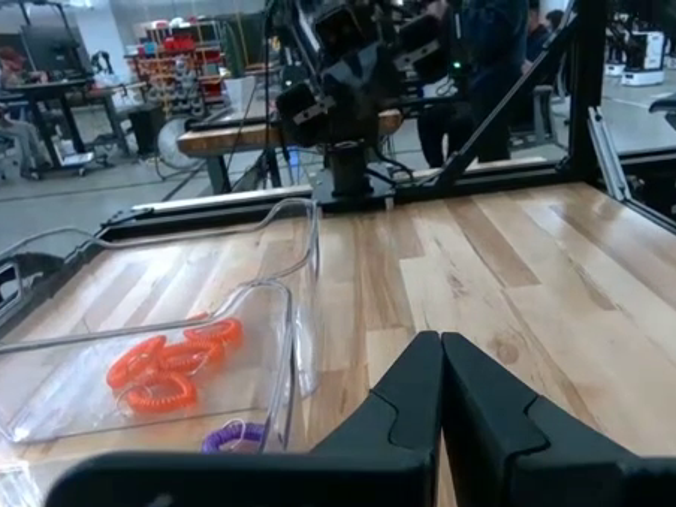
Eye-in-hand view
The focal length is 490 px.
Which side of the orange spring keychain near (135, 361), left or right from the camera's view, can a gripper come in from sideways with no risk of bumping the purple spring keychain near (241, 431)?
Left.
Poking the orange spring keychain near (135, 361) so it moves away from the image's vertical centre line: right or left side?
Right.
